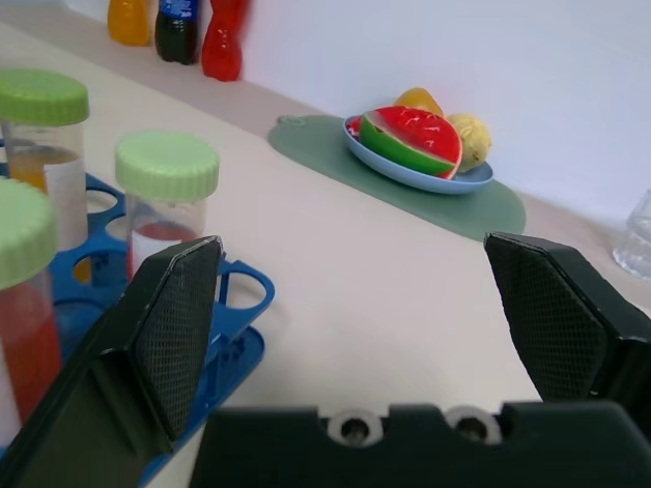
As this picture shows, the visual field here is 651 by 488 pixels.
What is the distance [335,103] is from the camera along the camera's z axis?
2.019 feet

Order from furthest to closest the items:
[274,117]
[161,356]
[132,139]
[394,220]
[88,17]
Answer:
[88,17], [274,117], [394,220], [132,139], [161,356]

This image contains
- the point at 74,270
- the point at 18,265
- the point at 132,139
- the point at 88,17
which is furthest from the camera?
the point at 88,17

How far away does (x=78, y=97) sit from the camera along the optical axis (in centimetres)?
16.0

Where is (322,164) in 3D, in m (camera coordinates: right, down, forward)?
(-0.003, -0.088, 0.455)

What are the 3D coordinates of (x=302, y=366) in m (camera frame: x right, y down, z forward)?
(-0.012, 0.065, 0.218)

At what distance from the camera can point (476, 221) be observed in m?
0.44

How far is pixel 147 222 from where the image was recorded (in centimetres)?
14.5

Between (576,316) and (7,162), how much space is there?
0.20 metres

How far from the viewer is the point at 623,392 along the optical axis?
62 millimetres

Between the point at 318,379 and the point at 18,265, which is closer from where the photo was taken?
the point at 18,265

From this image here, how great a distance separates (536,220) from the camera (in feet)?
1.62

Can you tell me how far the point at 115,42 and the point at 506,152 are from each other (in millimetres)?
637

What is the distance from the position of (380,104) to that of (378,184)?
0.20 metres

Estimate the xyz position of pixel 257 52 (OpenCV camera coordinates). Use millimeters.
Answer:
(-105, -297, 631)

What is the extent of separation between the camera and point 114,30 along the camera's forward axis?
66.7 centimetres

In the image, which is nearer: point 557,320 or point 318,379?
point 557,320

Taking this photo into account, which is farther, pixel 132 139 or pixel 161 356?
pixel 132 139

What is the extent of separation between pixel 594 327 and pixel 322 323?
192mm

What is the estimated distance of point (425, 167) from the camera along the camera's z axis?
0.44 meters

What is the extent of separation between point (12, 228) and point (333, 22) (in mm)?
577

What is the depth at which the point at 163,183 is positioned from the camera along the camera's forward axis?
0.435ft
